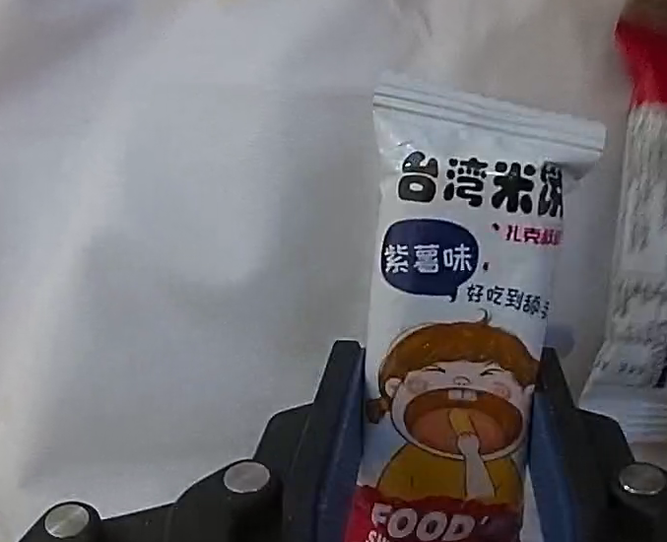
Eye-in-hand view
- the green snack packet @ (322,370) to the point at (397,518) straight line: Can't see any green snack packet.
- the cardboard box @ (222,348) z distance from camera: Not in frame.
- the point at (638,209) z distance from camera: 130 millimetres.
